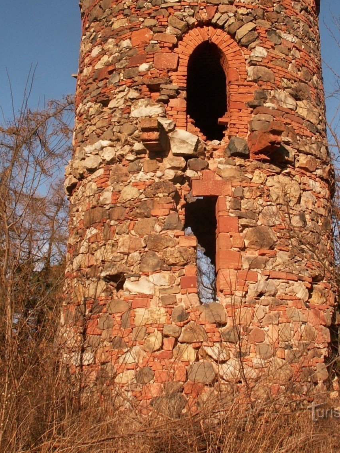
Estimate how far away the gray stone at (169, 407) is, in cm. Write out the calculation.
Edge pixels: (151, 403), (186, 403)
True size ≈ 34.7 cm
Apparent size = 186 − 151 = 35 px
Focal length ≈ 540 px
Depth = focal length × true size / apparent size = 540 × 34.7 / 35 = 535.4 cm
